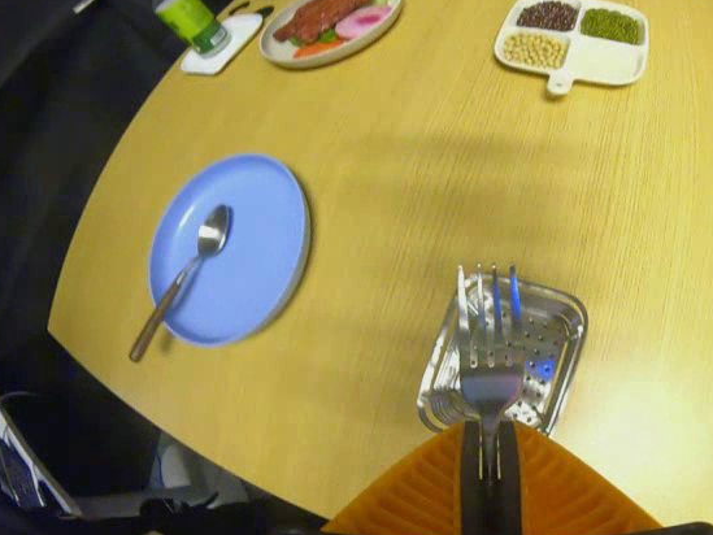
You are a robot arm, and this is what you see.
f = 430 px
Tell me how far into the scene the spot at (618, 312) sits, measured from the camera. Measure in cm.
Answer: 26.5cm
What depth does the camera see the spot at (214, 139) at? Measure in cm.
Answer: 50.8cm
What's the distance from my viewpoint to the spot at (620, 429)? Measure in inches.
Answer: 9.4in
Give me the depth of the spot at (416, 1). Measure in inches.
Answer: 18.3in
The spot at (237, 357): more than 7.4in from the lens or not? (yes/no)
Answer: Yes
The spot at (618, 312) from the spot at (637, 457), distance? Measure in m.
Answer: 0.129m
